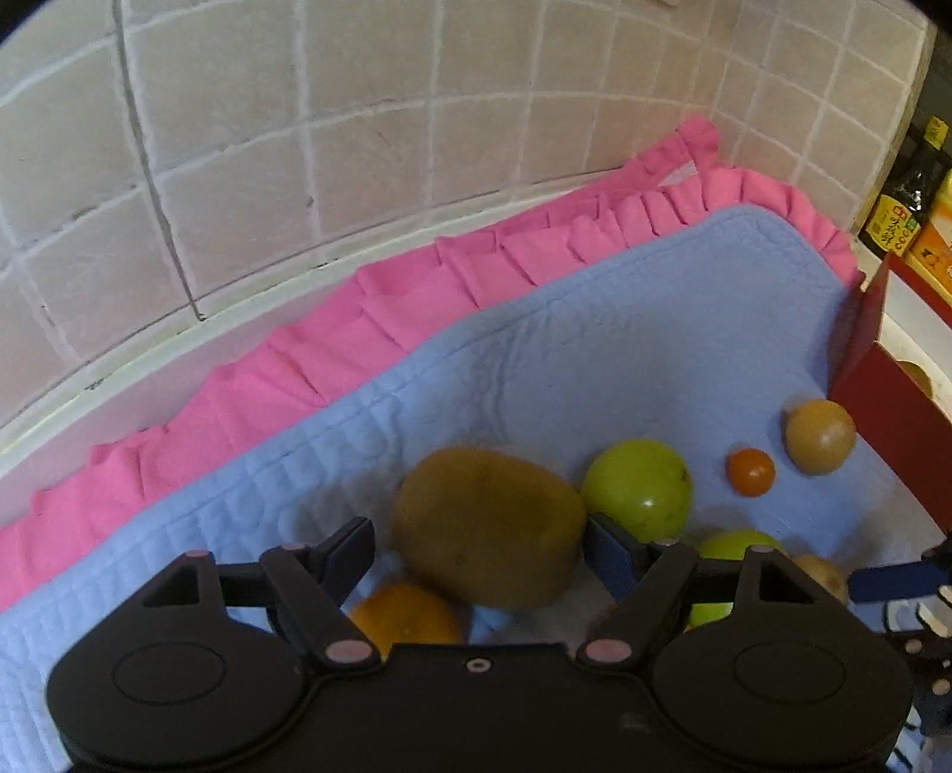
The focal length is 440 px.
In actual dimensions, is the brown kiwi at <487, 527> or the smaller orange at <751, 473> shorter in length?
The smaller orange

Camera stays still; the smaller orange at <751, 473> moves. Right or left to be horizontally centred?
Left

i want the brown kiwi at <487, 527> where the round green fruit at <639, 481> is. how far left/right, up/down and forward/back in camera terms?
Right: 5.7 cm, then up: 0.8 cm, then forward: 2.8 cm

